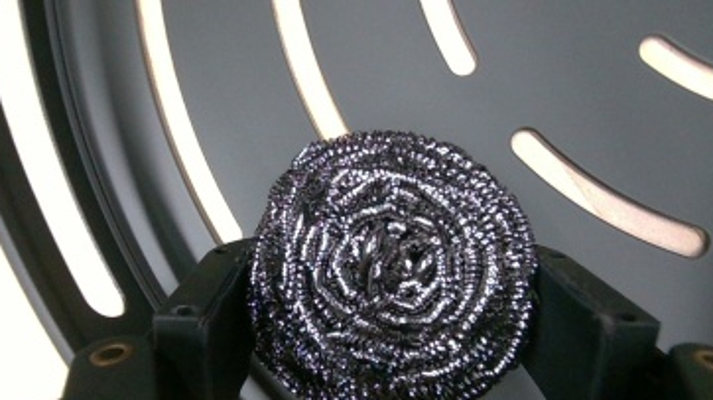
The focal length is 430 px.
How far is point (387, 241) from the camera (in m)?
0.07
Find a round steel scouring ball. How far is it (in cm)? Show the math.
Location: (394, 263)
Opposite edges: (253, 266), (527, 291)
Apparent size = √((527 − 253)² + (291 − 266)²) = 275 px
Real size ≈ 4.6 cm
Distance = focal length × real size ÷ apparent size = 430 × 4.6 ÷ 275 = 7.2 cm
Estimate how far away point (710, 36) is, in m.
0.11
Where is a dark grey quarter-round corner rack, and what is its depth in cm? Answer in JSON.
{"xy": [562, 83], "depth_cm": 11.7}
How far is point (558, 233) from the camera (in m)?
0.12
